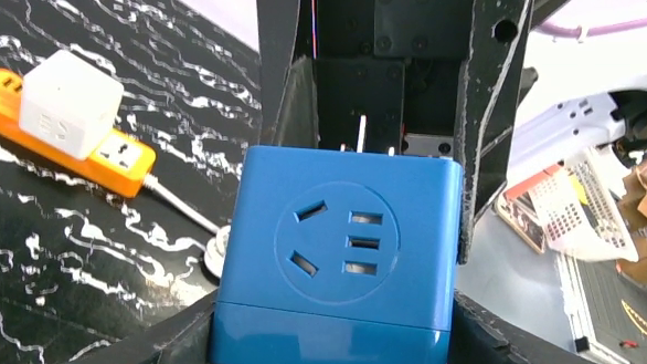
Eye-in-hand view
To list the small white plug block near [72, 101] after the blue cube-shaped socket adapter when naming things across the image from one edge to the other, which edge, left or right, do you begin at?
right
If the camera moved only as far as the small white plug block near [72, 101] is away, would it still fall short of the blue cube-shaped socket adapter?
no
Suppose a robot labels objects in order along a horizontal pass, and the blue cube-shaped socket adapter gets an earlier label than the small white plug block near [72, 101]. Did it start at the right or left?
right
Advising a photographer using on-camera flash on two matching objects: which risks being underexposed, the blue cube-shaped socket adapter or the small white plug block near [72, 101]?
the small white plug block
